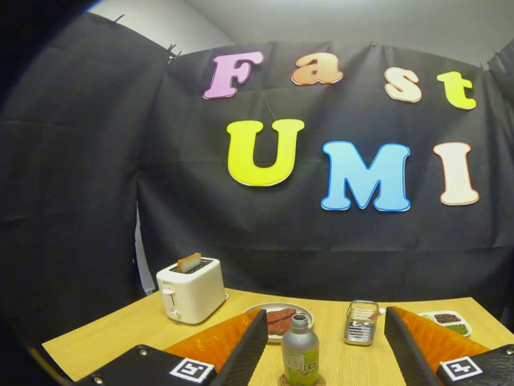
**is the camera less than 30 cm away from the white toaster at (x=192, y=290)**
No

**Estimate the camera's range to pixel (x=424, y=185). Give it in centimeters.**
69.0 cm

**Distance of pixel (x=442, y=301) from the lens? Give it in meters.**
0.511 m

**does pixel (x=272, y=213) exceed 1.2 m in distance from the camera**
No

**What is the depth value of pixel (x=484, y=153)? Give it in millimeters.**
603 mm

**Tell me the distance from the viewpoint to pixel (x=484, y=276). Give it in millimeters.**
520 mm

